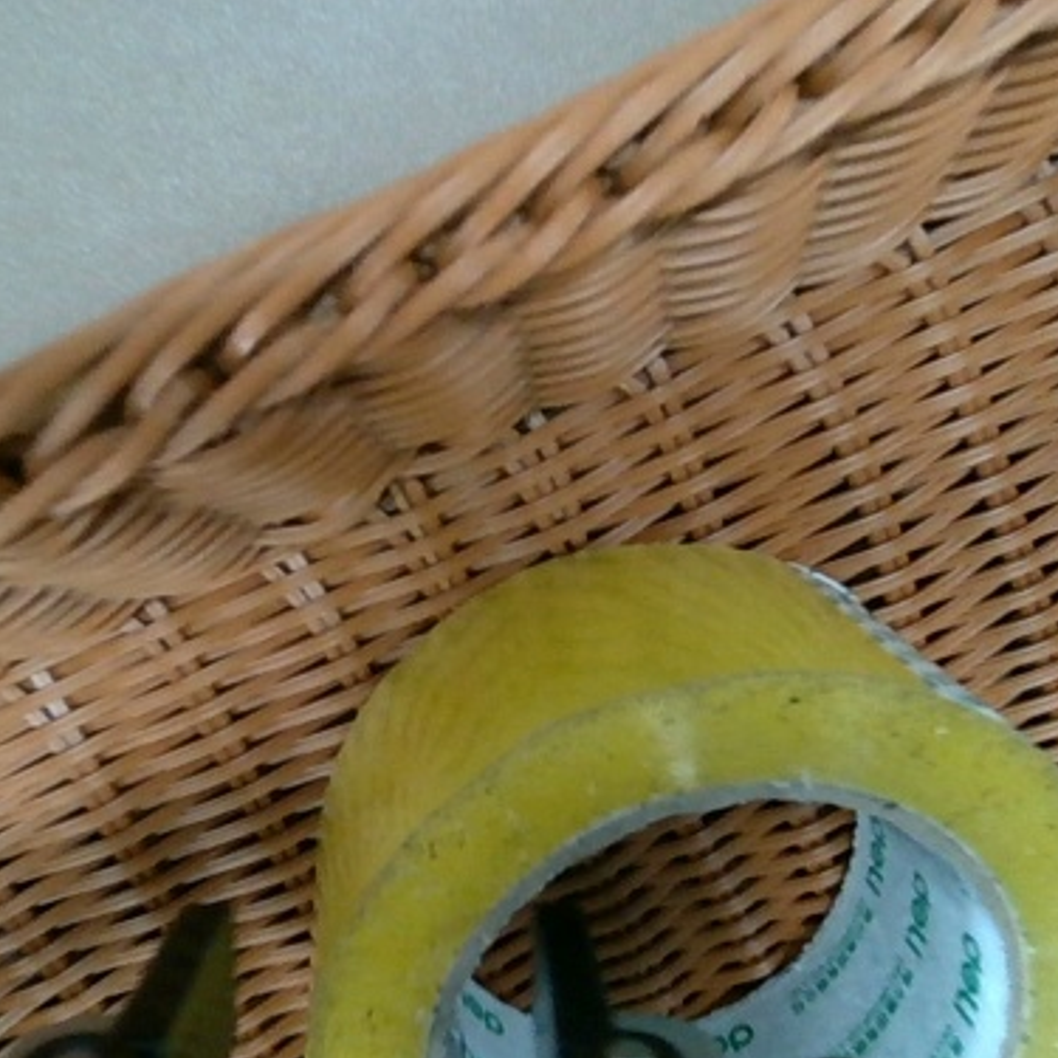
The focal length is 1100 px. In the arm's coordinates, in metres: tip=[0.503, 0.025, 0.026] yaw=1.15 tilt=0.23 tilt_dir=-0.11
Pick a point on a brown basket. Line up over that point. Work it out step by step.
Brown basket: at (926, 286)
Spot straight below the gripper: (380, 964)
Error right in the picture ≈ 0.086 m
Error up in the picture ≈ 0.096 m
Picture right, in the arm's axes = (cos(yaw), sin(yaw)) = (cos(1.15), sin(1.15)) = (0.408, 0.913)
Picture up, in the arm's axes = (-sin(yaw), cos(yaw)) = (-0.913, 0.408)
Move = error right · picture right + error up · picture up = 0.086 · (0.408, 0.913) + 0.096 · (-0.913, 0.408) = (-0.053, 0.118) m
Target = tip + move = (0.503, 0.025) + (-0.053, 0.118) = (0.450, 0.143) m
Distance to move = √((-0.053)² + 0.118²) = 0.129 m
Lined up before the move (within 0.02 m)? 0.129 ≥ 0.02, so no
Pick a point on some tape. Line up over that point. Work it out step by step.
Tape: at (619, 692)
Spot straight below the gripper: (380, 964)
Error right in the picture ≈ 0.029 m
Error up in the picture ≈ 0.055 m
Picture right, in the arm's axes = (cos(yaw), sin(yaw)) = (cos(1.15), sin(1.15)) = (0.408, 0.913)
Picture up, in the arm's axes = (-sin(yaw), cos(yaw)) = (-0.913, 0.408)
Move = error right · picture right + error up · picture up = 0.029 · (0.408, 0.913) + 0.055 · (-0.913, 0.408) = (-0.038, 0.049) m
Target = tip + move = (0.503, 0.025) + (-0.038, 0.049) = (0.465, 0.074) m
Distance to move = √((-0.038)² + 0.049²) = 0.062 m
Lined up before the move (within 0.02 m)? 0.062 ≥ 0.02, so no
